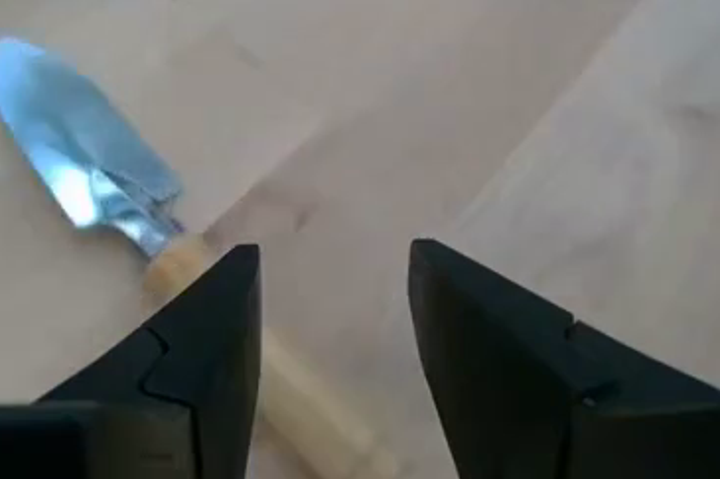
(1) Numbering them 1 and 2 from the right in this photo, which gets number 1, the wooden handle near (320, 428) or the wooden-handled trowel near (111, 182)?
Solution: the wooden handle
(2) Compared with the wooden handle near (320, 428), which side edge of the frame is the wooden-handled trowel near (111, 182) closer to, right or left?
Solution: left
